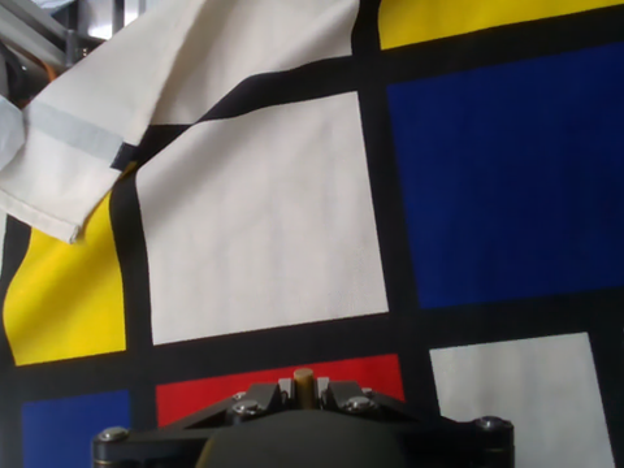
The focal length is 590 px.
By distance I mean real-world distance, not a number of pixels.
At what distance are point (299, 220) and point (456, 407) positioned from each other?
157 mm

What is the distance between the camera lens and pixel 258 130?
0.414 metres

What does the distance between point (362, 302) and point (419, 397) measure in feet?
0.226

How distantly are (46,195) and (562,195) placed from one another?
350 mm

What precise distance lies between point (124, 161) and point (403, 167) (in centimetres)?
19.2

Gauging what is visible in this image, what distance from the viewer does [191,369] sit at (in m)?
0.398

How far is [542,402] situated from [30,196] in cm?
36.9

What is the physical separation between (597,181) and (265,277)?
22.3cm

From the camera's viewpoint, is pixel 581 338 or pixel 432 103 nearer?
pixel 581 338

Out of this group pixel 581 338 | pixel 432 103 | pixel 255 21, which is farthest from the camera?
pixel 255 21

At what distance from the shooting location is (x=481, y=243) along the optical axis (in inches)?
14.92

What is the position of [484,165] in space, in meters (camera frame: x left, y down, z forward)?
(-0.114, -0.045, 0.387)

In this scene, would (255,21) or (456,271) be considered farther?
(255,21)

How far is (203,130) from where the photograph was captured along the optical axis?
406 mm

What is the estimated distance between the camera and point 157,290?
411mm

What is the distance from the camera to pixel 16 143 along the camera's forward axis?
1.370 ft

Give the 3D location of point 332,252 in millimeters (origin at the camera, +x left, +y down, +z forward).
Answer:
(-14, 13, 395)

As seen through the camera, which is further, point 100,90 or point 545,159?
point 100,90

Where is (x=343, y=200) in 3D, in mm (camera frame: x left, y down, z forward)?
(-22, -23, 399)

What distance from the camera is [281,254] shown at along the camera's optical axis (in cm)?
40.0

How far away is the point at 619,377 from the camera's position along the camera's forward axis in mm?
353

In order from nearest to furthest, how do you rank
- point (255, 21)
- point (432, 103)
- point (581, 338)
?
point (581, 338)
point (432, 103)
point (255, 21)

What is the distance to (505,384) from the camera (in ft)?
1.193
